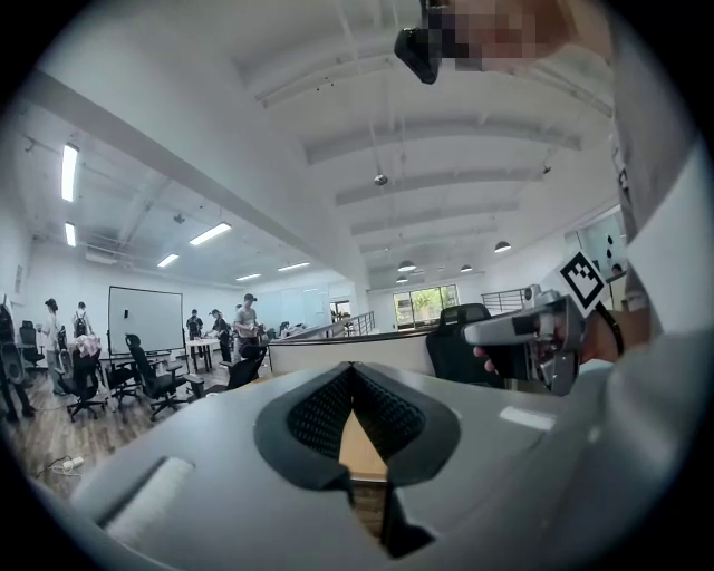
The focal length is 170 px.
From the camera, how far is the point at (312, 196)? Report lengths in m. 2.699
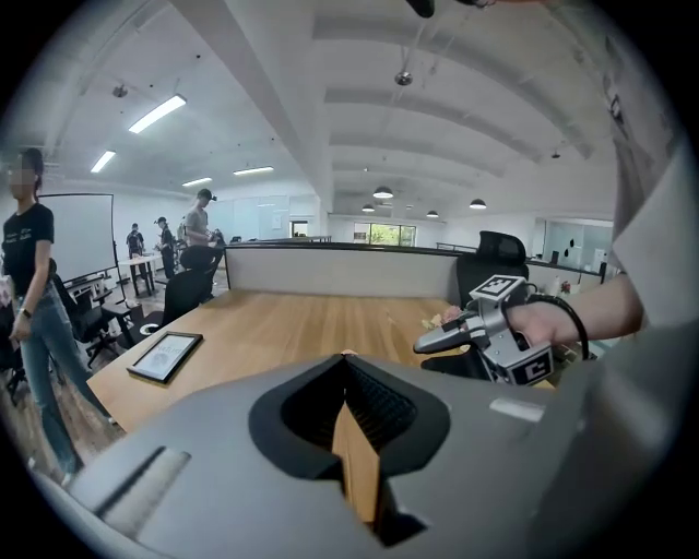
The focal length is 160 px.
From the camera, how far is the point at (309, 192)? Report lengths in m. 5.113
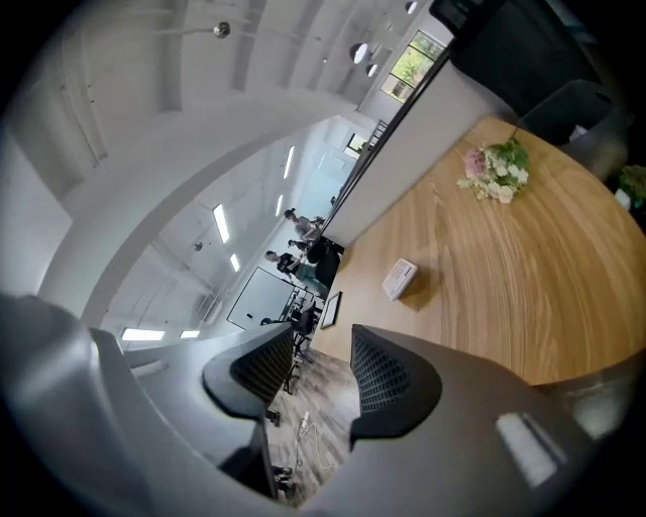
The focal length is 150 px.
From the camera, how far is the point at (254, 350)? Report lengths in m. 0.062
